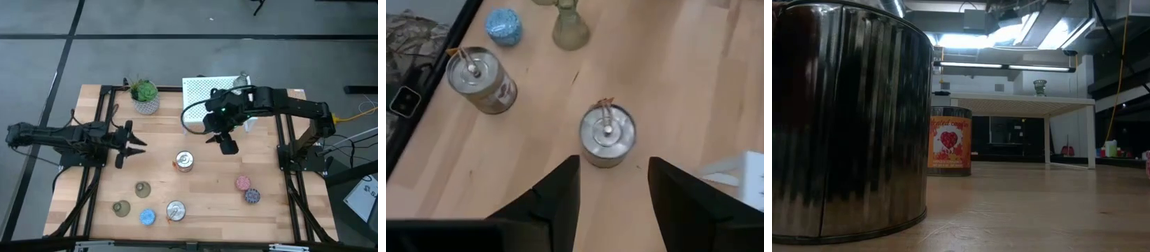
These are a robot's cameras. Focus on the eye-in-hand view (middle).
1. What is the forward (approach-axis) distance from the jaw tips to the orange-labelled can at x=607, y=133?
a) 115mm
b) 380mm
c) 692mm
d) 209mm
d
